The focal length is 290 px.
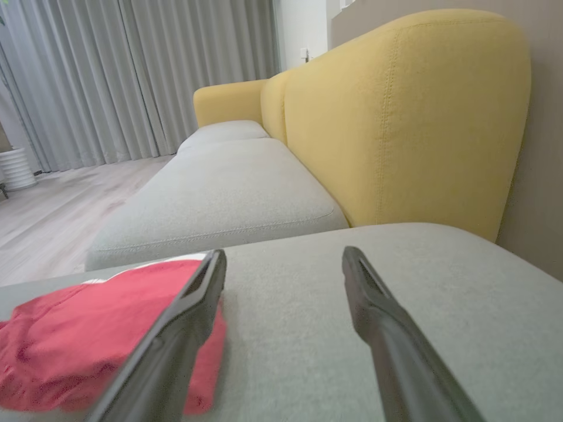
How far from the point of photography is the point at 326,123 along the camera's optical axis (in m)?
0.78

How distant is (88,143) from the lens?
3366mm

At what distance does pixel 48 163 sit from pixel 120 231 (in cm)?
371.6

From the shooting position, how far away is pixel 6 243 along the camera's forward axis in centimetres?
151.6

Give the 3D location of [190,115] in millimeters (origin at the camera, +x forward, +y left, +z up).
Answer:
(3439, 1058, 1107)

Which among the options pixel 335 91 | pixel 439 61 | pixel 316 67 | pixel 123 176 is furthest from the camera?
pixel 123 176

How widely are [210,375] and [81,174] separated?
3.56 metres

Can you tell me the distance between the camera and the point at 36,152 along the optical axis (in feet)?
10.84

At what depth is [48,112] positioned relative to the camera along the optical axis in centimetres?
319.3

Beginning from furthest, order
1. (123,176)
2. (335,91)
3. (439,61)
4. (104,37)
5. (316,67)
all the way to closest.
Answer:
(104,37) > (123,176) > (316,67) > (335,91) > (439,61)

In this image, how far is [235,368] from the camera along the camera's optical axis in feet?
0.70

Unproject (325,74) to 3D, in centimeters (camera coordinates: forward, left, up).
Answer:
(78.6, -11.6, 35.8)

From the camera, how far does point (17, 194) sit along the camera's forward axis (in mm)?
2539

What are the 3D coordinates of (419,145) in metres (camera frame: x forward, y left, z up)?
(0.514, -0.241, 0.114)

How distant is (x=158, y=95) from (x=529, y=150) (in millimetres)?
3528

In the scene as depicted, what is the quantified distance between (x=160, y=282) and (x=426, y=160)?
482 millimetres

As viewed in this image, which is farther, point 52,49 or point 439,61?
point 52,49

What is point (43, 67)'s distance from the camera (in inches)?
119.90

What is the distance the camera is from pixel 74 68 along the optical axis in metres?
3.11

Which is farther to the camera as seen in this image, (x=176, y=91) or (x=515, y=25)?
(x=176, y=91)

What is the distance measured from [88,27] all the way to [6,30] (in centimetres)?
80.8

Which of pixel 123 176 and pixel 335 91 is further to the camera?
pixel 123 176

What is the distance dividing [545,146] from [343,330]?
1.853ft
